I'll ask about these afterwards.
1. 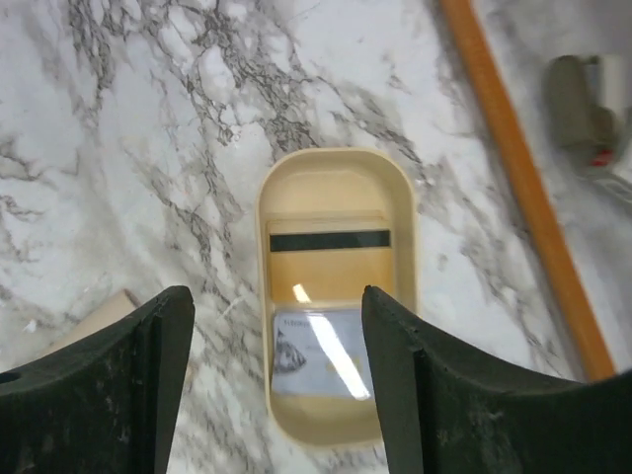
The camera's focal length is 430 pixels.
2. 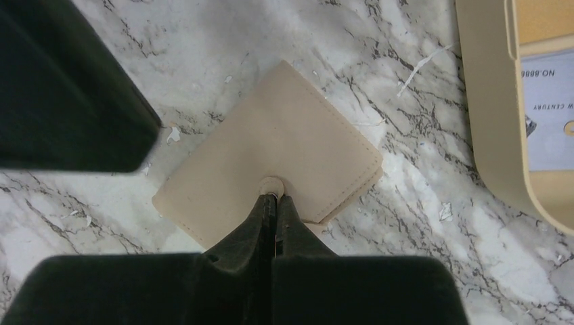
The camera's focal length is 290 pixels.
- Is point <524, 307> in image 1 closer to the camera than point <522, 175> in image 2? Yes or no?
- no
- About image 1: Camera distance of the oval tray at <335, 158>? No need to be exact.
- 296 millimetres
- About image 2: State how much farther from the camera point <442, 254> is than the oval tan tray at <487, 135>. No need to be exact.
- 34 millimetres
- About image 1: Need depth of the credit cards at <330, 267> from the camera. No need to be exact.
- 302 millimetres
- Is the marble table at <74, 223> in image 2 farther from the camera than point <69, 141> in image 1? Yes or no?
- no
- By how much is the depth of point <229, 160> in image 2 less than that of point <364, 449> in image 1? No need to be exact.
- 154 millimetres
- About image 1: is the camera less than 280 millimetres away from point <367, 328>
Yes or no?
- yes
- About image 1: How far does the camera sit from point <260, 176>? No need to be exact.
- 302 millimetres
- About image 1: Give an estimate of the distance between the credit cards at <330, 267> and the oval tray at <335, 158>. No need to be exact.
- 75 millimetres
